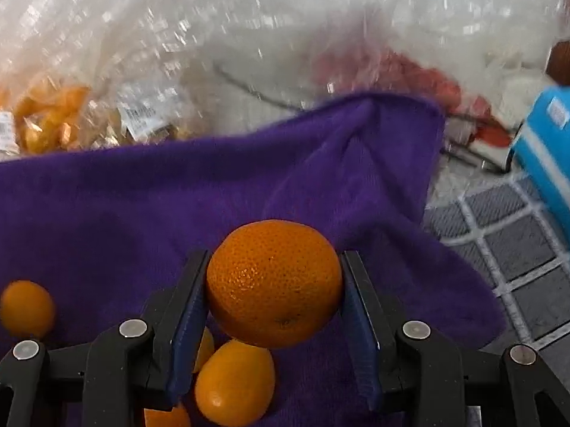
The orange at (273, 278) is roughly 1.5 in across.
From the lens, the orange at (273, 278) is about 3.7 in away.
